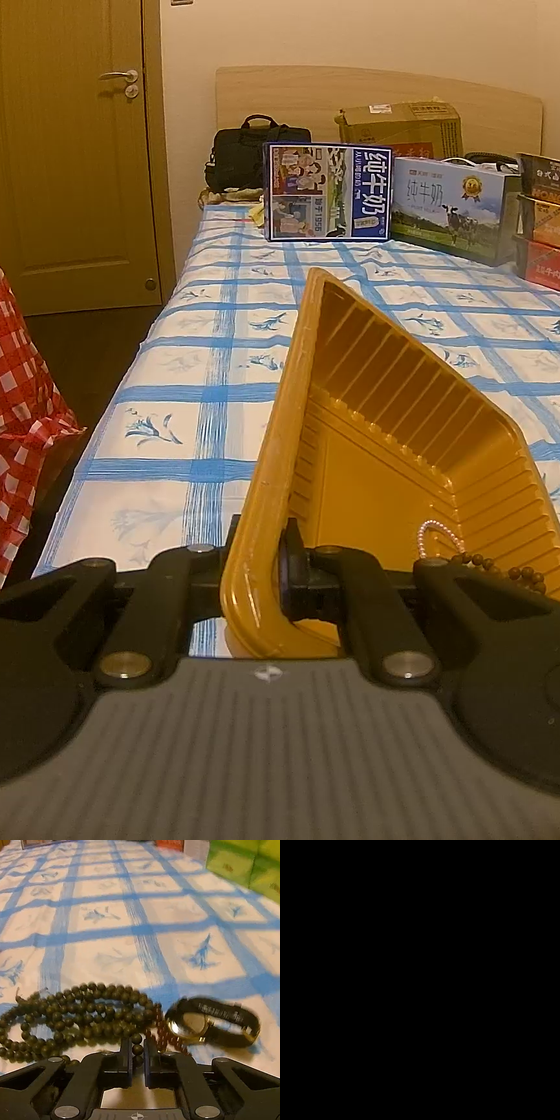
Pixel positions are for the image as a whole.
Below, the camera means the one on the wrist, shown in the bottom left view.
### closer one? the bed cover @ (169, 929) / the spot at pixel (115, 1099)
the spot at pixel (115, 1099)

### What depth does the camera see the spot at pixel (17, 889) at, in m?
approximately 0.441 m

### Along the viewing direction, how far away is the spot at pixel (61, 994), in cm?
approximately 21.5 cm

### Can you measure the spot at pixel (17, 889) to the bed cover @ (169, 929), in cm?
approximately 35.5 cm

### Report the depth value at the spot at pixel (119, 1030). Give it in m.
approximately 0.185 m

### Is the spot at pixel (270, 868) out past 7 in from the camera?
yep

